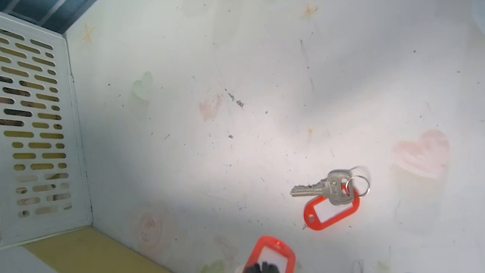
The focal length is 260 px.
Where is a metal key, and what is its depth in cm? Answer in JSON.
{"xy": [329, 188], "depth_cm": 21.9}
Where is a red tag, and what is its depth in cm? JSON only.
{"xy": [270, 251], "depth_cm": 23.7}
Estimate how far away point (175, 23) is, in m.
0.305
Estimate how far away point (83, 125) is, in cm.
35.8
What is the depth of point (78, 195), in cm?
33.2
